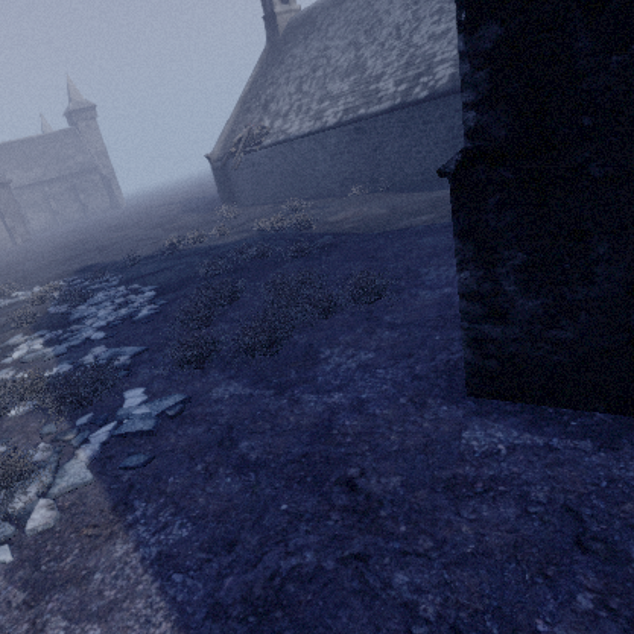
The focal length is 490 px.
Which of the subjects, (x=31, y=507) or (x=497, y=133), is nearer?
(x=497, y=133)

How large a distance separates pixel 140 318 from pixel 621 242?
901 centimetres

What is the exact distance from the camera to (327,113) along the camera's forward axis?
21.7 meters

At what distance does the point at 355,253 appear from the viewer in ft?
38.5

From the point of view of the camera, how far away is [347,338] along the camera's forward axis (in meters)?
7.11

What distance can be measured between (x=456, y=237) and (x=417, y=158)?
1522cm

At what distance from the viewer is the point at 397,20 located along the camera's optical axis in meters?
20.8

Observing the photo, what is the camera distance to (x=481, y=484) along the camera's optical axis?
3877 mm

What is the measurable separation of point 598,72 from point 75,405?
678 cm

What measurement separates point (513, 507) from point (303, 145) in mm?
21719

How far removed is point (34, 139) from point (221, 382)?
7993cm

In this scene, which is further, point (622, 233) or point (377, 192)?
point (377, 192)

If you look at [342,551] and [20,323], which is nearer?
[342,551]

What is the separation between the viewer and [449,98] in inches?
666

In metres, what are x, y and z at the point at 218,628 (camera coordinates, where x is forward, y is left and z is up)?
(3.03, 0.66, -2.06)

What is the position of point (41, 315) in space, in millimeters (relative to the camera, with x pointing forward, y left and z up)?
(13165, 7967, 38)

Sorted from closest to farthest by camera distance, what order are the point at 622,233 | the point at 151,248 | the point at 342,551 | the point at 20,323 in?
1. the point at 342,551
2. the point at 622,233
3. the point at 20,323
4. the point at 151,248

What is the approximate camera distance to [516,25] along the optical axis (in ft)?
12.1

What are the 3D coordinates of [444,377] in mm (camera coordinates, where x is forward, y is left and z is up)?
(5507, -1355, -684)

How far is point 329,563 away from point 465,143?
11.1 feet

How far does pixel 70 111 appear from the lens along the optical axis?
70.9 metres

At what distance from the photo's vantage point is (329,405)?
545 centimetres

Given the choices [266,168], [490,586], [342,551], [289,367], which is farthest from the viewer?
[266,168]
